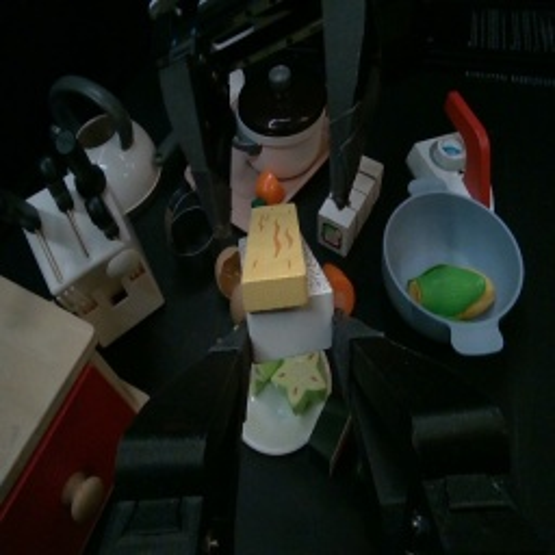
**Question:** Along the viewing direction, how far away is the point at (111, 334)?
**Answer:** 14.0 inches

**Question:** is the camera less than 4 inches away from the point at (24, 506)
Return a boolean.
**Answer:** false

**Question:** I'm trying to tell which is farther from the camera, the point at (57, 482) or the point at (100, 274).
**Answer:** the point at (100, 274)

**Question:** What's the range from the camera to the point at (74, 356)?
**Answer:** 9.4 inches

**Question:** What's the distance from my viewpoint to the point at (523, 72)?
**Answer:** 21.8 inches

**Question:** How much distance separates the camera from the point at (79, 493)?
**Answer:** 9.7 inches

